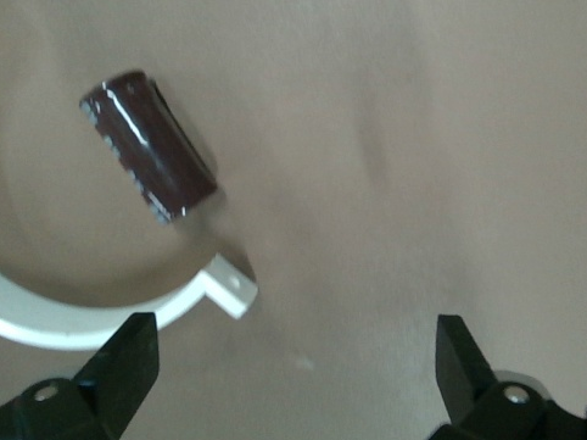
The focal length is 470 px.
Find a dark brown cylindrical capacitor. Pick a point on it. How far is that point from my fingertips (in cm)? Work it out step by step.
Where the fingertips would meet: at (296, 339), depth ≈ 16.4 cm
Dark brown cylindrical capacitor: at (126, 107), depth ≈ 19.0 cm
Forward = object depth - fingertip depth = 19.0 - 16.4 = 2.6 cm
Right of the fingertips ≈ -7.1 cm
Down from the fingertips ≈ -8.4 cm
Total distance = sqrt(forward^2 + right^2 + down^2) = sqrt(2.6^2 + (-7.1)^2 + (-8.4)^2) = 11.3 cm
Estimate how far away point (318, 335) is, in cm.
22.9
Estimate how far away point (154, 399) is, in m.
0.237
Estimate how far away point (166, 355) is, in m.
0.233
